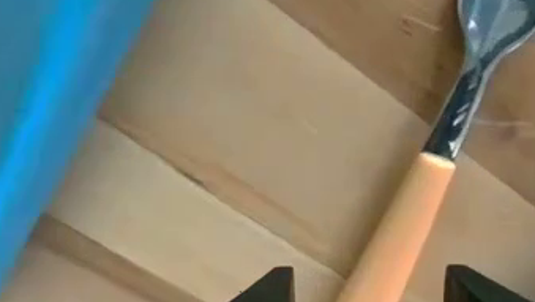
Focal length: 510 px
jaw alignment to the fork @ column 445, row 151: right: 0.021 m, up: 0.020 m
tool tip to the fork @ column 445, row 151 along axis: 0.035 m
